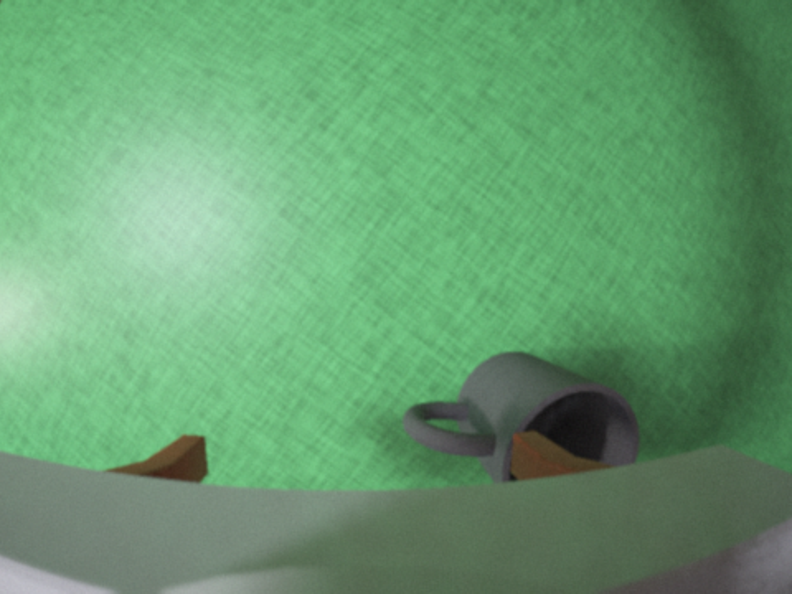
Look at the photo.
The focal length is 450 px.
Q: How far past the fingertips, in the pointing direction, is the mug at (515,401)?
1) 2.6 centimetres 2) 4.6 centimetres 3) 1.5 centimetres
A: 2
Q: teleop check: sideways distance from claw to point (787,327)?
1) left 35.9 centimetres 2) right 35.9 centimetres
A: 2
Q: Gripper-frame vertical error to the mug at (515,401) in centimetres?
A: up 0.6 centimetres
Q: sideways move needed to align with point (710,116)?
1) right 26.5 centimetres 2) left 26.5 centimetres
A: 1
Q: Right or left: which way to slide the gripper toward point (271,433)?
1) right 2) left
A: 2
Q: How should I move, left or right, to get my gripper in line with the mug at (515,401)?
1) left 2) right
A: 2
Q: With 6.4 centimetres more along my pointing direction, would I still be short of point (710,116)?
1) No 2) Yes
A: 2
